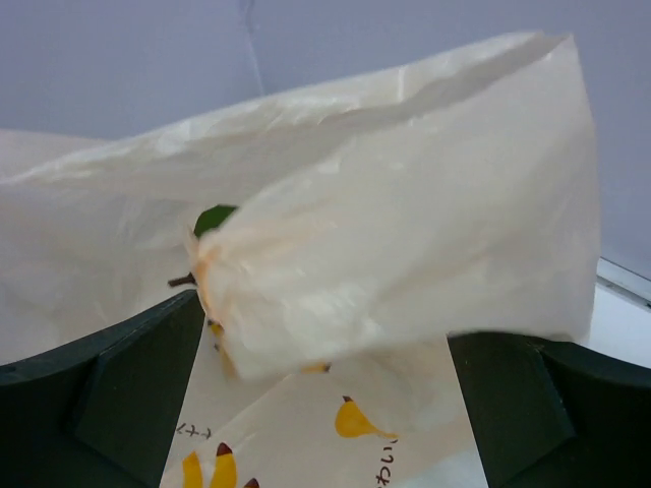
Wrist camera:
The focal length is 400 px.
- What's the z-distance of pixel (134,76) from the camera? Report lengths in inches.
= 17.3
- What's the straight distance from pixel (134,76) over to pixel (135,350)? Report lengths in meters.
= 0.434
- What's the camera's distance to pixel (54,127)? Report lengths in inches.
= 15.9
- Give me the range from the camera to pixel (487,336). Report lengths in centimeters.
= 10.7
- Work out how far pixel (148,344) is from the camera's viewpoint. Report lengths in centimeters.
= 10.3
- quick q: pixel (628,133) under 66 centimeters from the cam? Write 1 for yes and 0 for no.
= 1
